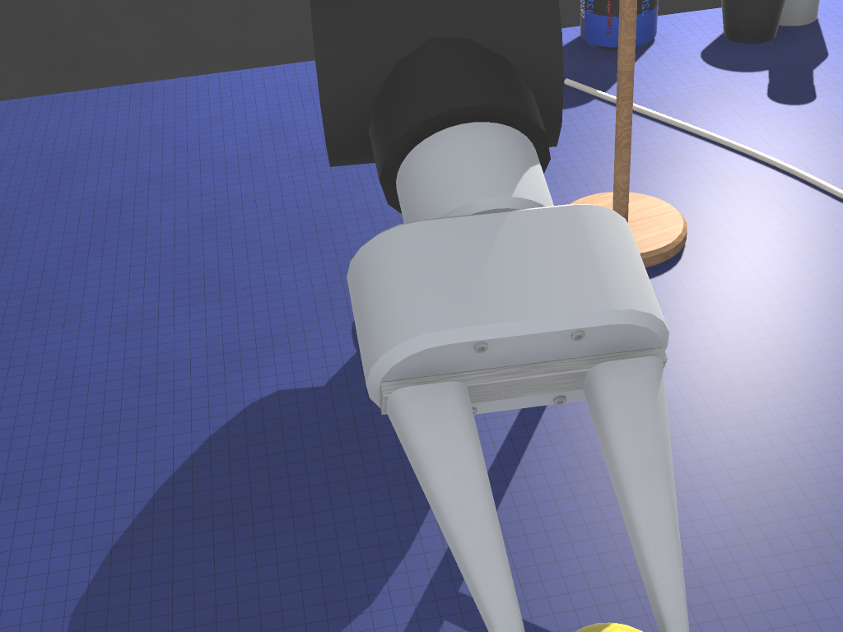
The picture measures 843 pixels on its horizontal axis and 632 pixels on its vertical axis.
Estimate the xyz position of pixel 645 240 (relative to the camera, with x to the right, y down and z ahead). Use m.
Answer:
(0.169, -0.057, 0.862)

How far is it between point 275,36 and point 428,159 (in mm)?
1194

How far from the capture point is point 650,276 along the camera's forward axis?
847mm

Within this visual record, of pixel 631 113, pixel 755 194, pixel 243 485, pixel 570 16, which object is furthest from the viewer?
pixel 570 16

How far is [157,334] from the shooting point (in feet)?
2.71

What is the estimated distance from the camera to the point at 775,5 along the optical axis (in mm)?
1170

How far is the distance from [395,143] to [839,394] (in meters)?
0.41

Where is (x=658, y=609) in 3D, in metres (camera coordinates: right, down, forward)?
(0.073, 0.091, 0.353)

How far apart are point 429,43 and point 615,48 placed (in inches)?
31.11

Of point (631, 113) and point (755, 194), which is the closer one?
point (631, 113)

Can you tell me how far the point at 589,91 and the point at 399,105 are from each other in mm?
703

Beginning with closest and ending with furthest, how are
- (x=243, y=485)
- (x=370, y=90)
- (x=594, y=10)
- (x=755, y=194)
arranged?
1. (x=370, y=90)
2. (x=243, y=485)
3. (x=755, y=194)
4. (x=594, y=10)

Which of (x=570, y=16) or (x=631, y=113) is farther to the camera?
(x=570, y=16)

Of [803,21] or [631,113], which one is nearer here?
[631,113]

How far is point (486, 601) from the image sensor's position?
34.9cm

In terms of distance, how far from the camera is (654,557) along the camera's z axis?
1.179ft

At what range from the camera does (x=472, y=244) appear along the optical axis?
0.40 m

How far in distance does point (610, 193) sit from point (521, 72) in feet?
1.56

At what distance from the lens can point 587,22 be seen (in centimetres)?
120.3

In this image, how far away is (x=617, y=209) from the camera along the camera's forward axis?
0.88m

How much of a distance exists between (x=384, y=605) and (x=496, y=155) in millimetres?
281

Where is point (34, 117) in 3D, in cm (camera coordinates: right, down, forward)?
(-39.4, -20.2, 116.2)

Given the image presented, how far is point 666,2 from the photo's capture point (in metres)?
1.64
